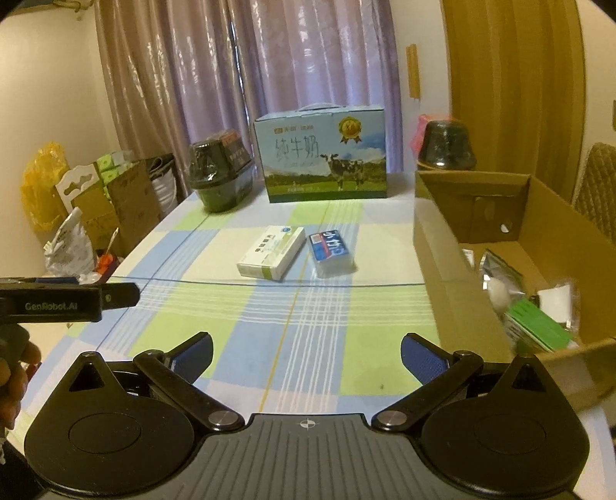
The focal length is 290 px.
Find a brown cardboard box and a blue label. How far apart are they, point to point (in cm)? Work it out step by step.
Brown cardboard box: at (510, 214), depth: about 38.4 cm
Blue label: at (328, 244), depth: about 43.2 cm
Offset in the image plane: about 30.7 cm
Depth offset = 43.2 - 38.4 = 4.8 cm
Straight-line distance = sqrt(offset in the image plane^2 + depth offset^2) = sqrt(30.7^2 + 4.8^2) = 31.1 cm
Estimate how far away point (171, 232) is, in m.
0.62
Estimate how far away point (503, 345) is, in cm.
12.6
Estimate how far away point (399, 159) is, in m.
1.40
